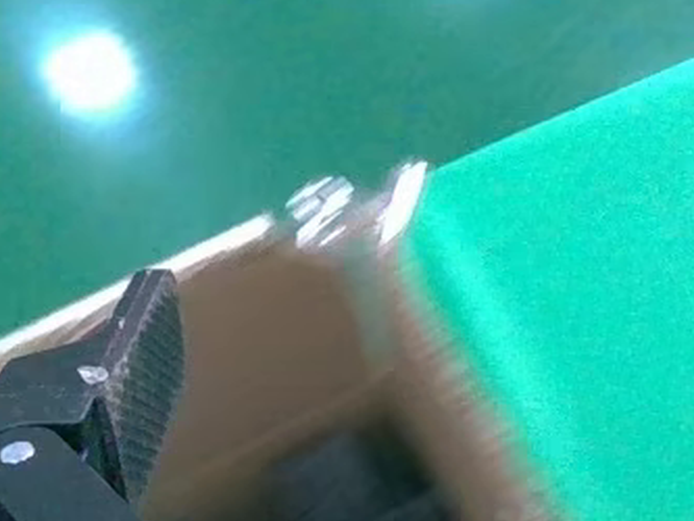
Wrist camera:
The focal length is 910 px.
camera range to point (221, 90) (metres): 0.539
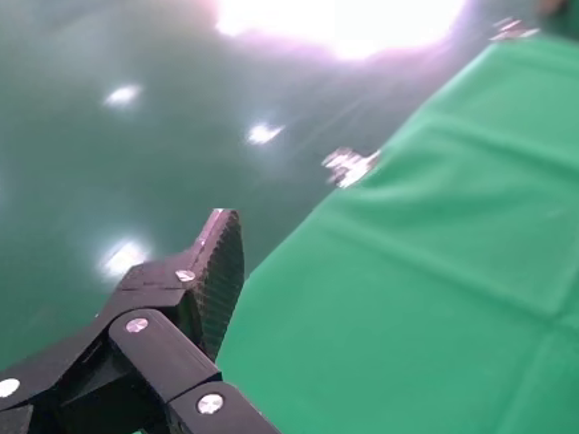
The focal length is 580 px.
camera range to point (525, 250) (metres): 0.643
